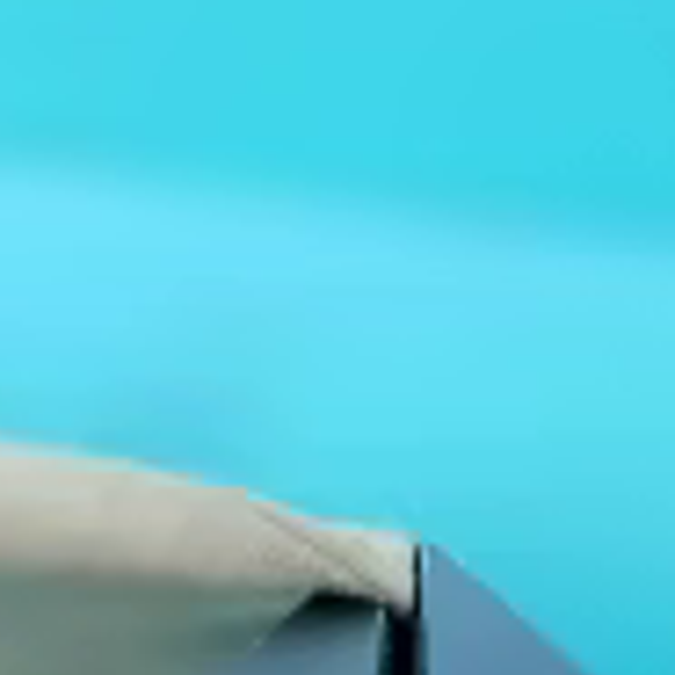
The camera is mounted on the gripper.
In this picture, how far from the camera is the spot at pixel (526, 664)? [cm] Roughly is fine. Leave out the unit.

14

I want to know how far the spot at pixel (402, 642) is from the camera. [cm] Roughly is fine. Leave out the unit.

15

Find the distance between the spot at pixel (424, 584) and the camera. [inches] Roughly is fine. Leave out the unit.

6

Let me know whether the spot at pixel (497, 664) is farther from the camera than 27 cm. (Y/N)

N.

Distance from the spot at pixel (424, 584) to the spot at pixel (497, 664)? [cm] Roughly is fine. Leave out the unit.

2

